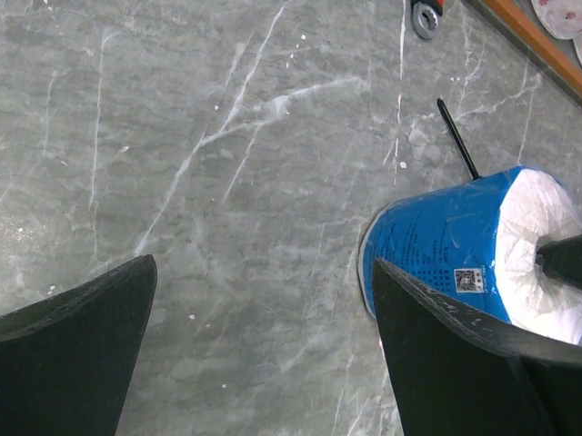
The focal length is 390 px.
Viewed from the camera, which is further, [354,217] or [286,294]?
[354,217]

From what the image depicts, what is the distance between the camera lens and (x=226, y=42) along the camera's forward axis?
251 millimetres

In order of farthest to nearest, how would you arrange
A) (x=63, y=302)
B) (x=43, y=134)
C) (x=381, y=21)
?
(x=381, y=21) → (x=43, y=134) → (x=63, y=302)

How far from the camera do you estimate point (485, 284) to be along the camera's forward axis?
0.667ft

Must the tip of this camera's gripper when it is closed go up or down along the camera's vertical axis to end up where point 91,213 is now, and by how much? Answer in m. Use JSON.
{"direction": "up", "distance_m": 0.020}

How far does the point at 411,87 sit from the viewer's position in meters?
0.347

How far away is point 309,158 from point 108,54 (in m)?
0.139

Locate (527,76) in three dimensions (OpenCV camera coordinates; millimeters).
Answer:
(277, -165, 466)

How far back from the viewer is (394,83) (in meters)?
0.334

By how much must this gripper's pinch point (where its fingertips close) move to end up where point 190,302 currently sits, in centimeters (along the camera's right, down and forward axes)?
(-4.5, 2.9, 6.9)

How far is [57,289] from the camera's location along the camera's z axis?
184mm

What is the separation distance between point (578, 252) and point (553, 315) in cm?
3.8

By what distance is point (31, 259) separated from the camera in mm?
179

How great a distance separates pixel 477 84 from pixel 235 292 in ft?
1.097

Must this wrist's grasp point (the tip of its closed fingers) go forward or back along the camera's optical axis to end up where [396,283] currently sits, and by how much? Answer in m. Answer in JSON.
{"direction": "back", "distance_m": 0.029}

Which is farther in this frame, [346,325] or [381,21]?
[381,21]

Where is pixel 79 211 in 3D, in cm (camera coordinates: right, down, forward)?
(-10.6, -0.3, 19.3)

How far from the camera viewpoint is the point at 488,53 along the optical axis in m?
0.424

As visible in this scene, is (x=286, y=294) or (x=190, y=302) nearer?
(x=190, y=302)

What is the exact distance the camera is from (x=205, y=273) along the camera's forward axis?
22.5cm

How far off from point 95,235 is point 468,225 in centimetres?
19.6

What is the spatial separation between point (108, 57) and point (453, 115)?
302 mm

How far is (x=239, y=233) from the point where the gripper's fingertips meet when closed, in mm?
93

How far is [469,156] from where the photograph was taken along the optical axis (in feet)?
1.205

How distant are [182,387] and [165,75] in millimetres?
176

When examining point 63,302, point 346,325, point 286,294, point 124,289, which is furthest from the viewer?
point 346,325

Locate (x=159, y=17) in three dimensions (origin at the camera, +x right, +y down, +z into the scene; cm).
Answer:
(-7.8, -11.8, 22.9)
